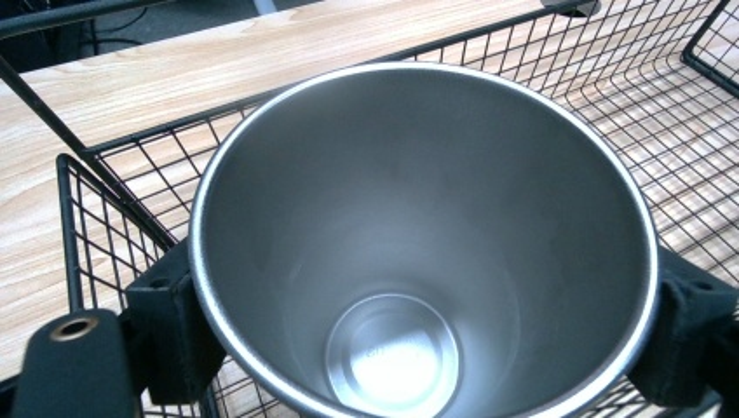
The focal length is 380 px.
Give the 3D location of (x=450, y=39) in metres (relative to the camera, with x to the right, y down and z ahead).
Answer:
(0.036, -0.075, 0.166)

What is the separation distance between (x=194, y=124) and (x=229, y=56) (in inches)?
6.24

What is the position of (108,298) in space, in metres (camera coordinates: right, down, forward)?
(-0.125, 0.043, 0.180)

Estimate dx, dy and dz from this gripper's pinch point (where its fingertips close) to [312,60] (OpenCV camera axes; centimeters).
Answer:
(-5.1, -11.6, 16.0)

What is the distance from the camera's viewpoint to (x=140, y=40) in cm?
136.7

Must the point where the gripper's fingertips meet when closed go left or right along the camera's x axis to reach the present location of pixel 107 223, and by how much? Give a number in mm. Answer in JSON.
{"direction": "left", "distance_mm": 100}

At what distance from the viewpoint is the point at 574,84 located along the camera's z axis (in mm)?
257

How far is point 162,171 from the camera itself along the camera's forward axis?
22.2 cm

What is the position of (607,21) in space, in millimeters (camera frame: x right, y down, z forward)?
(189, -149, 298)

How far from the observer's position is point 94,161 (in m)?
0.132

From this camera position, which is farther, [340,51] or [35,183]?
[340,51]

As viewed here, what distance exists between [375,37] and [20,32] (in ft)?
0.749

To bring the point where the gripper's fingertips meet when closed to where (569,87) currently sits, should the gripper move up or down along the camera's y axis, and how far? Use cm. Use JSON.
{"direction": "up", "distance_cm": 8.9}

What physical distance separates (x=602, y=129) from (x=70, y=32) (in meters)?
1.556

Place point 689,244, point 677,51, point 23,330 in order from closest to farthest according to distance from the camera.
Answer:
point 23,330, point 689,244, point 677,51

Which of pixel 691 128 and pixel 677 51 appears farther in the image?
pixel 677 51

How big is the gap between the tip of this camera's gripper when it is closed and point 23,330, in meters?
0.184

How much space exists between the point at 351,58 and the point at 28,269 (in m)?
0.228

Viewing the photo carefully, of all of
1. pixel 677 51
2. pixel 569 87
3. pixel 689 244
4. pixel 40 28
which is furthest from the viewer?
pixel 677 51

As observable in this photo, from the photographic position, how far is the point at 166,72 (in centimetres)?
26.9

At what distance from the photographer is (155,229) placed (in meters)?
0.170

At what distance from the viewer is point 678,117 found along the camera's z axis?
240 mm

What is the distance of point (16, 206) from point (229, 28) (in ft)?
0.610

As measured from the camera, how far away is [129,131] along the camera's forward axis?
0.238m

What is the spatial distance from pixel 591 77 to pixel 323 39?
0.639 feet

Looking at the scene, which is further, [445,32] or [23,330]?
[445,32]

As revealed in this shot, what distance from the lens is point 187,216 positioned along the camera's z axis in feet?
0.671
